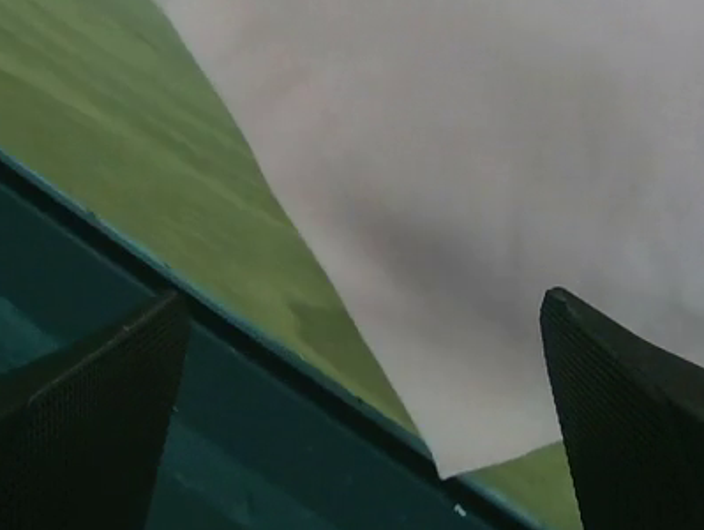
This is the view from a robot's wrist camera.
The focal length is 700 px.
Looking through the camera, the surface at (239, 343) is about 231 mm away.
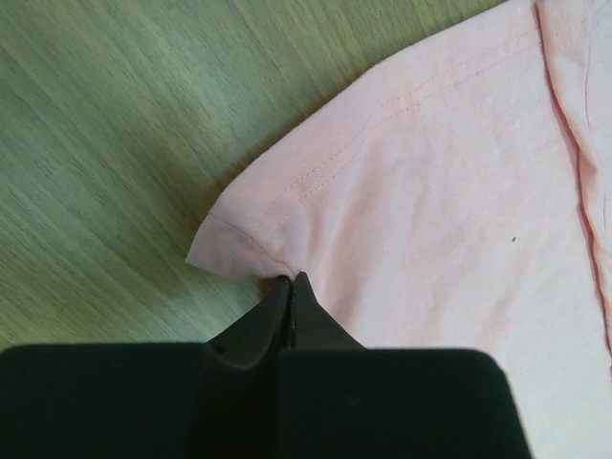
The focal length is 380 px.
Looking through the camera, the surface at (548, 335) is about 253 mm away.
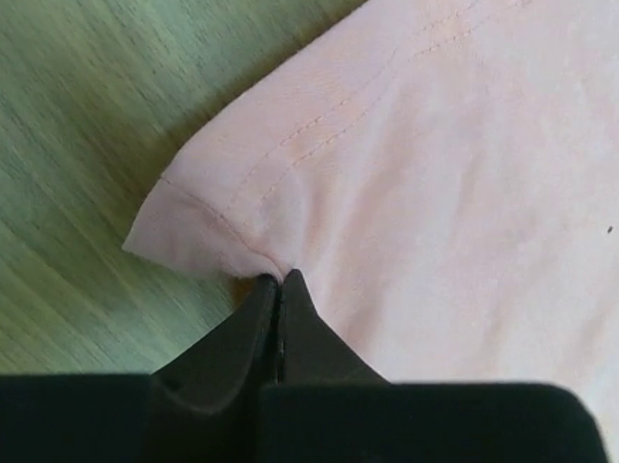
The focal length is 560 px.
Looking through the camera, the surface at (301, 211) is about 166 mm away.
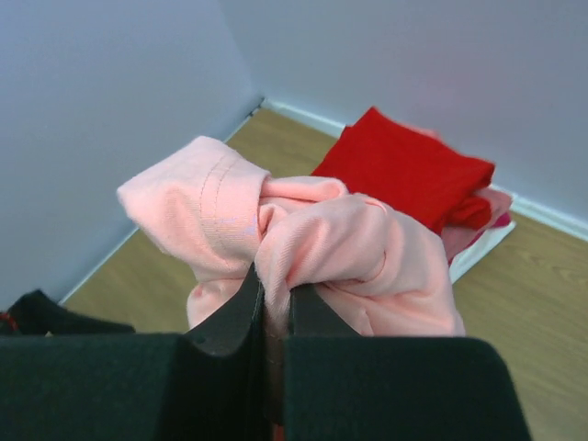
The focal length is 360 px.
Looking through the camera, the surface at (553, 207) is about 534 mm away.
